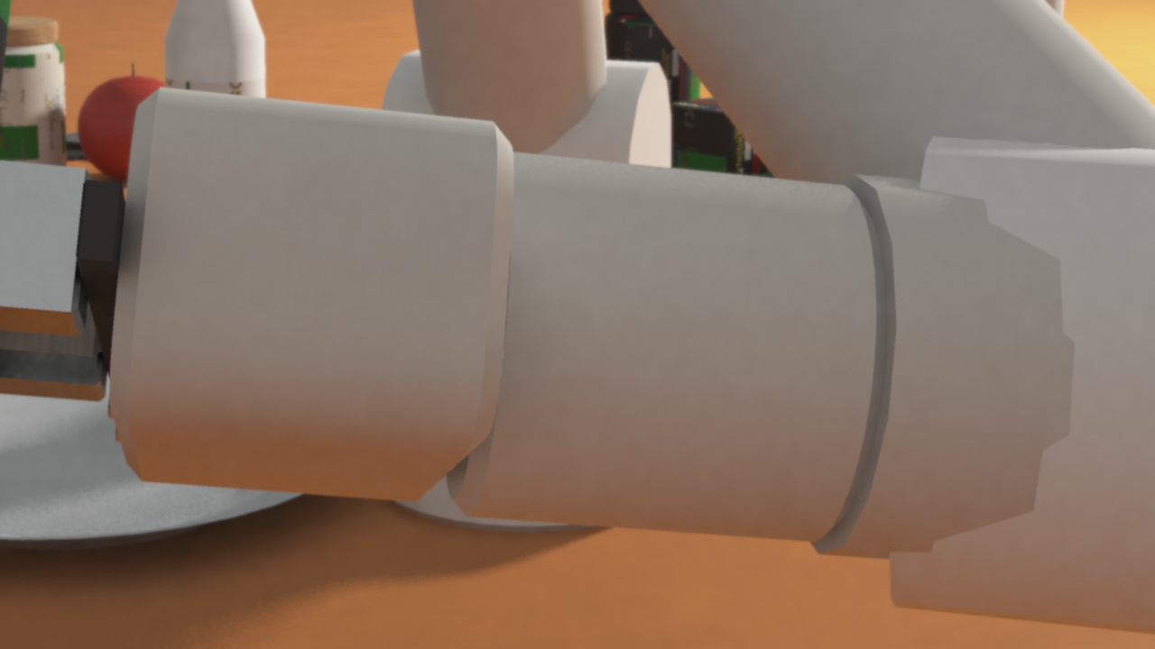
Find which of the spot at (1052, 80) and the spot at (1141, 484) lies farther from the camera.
spot at (1052, 80)

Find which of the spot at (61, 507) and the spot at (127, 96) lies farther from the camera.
spot at (127, 96)

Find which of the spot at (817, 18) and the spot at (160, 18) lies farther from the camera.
spot at (160, 18)

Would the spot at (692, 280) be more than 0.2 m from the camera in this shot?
Yes.

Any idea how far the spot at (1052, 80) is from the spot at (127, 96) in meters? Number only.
1.183

